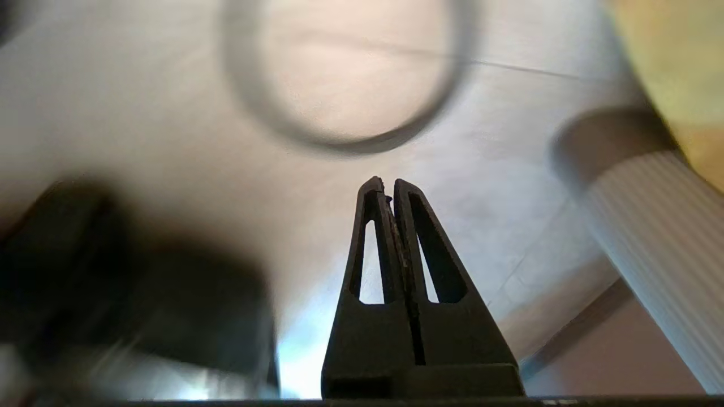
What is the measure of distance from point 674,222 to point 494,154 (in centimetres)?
23.4

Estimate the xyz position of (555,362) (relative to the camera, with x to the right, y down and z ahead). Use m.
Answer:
(0.503, 0.408, 0.936)

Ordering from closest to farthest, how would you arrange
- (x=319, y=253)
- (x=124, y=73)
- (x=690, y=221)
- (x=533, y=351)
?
1. (x=690, y=221)
2. (x=124, y=73)
3. (x=319, y=253)
4. (x=533, y=351)

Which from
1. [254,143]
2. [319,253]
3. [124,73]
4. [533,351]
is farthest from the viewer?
[533,351]

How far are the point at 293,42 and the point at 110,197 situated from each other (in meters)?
0.341

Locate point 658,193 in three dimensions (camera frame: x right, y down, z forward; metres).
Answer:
(0.302, -0.013, 0.365)

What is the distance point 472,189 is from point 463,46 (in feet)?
0.770

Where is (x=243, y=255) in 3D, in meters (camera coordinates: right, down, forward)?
(-0.199, 0.084, 0.614)

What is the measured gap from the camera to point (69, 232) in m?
0.423

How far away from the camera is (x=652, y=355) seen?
2.287 feet

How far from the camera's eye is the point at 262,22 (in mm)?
376

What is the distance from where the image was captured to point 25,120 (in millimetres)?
426

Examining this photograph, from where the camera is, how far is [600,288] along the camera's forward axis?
0.812 metres

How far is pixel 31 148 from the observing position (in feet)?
1.480

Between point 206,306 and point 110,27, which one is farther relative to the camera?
point 206,306

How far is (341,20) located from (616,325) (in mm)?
828

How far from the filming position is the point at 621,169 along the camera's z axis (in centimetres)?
40.1

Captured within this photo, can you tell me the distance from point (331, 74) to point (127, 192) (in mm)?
335

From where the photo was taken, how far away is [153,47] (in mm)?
384

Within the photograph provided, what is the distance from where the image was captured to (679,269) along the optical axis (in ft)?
1.089

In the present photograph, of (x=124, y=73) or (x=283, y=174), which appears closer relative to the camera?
(x=124, y=73)

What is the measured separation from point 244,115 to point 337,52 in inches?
5.48

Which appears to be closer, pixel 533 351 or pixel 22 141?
pixel 22 141
